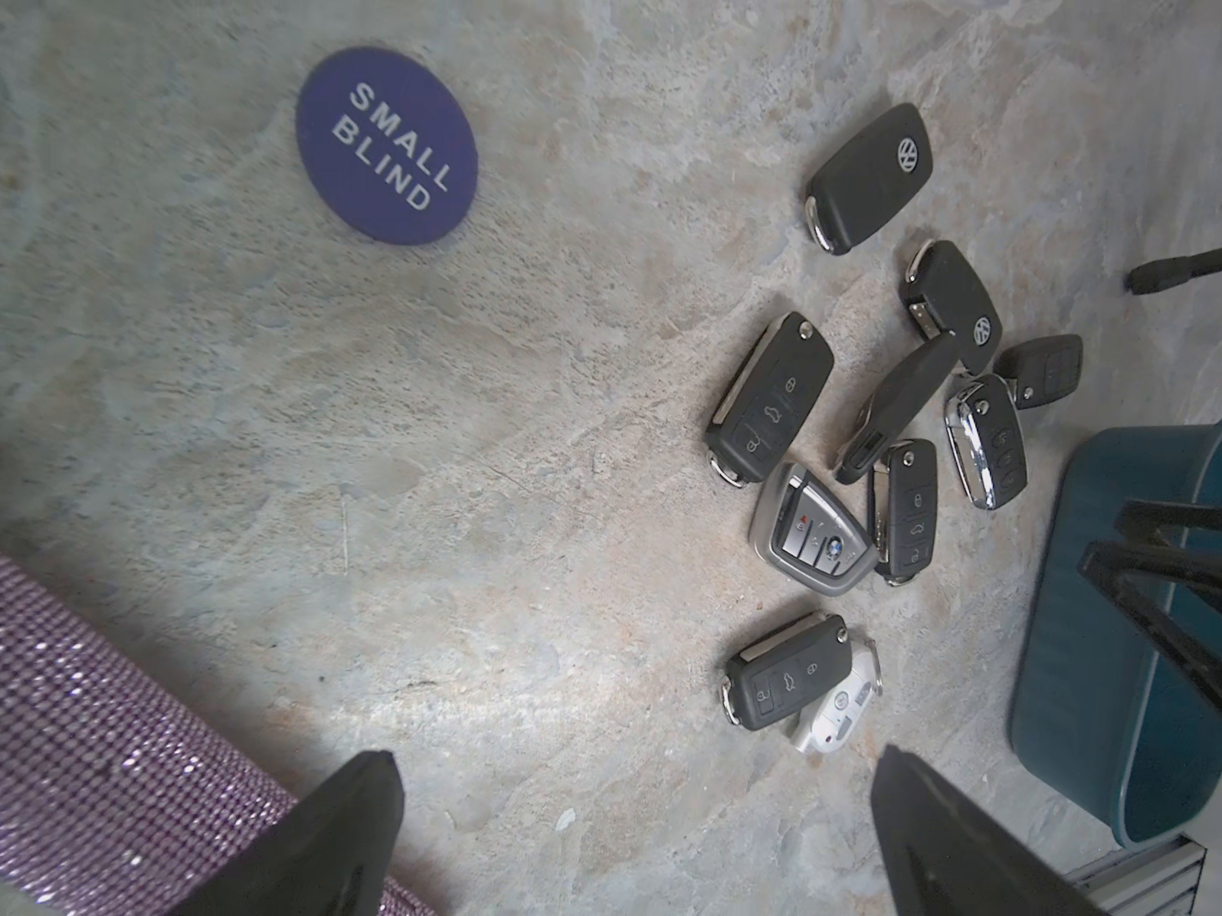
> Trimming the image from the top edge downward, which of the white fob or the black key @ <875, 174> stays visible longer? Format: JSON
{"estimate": "the white fob"}
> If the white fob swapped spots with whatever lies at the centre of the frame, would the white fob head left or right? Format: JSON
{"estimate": "left"}
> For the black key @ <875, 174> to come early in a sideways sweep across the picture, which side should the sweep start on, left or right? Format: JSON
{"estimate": "right"}
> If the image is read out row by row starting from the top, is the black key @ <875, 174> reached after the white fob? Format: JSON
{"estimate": "no"}
